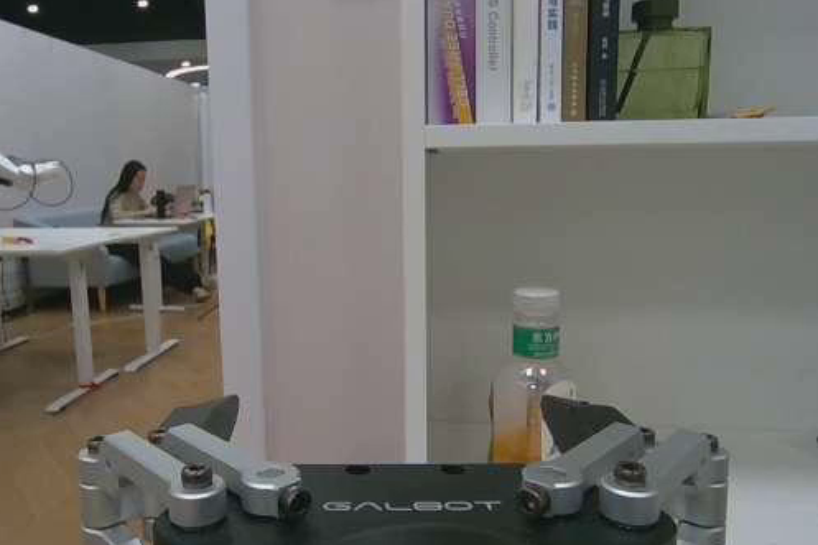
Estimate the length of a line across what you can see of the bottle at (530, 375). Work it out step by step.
True size ≈ 5.7 cm
Endpoints: (497, 375), (565, 375)
Size in the image = 565 - 497 = 68 px
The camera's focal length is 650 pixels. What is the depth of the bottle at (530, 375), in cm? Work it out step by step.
Depth = focal length × true size / size in the image = 650 × 5.7 / 68 = 54.5 cm
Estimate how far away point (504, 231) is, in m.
0.759
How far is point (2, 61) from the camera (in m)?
4.750
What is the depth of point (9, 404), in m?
3.030
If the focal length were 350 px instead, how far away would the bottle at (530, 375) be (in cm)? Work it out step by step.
Depth = focal length × true size / size in the image = 350 × 5.7 / 68 = 29.3 cm
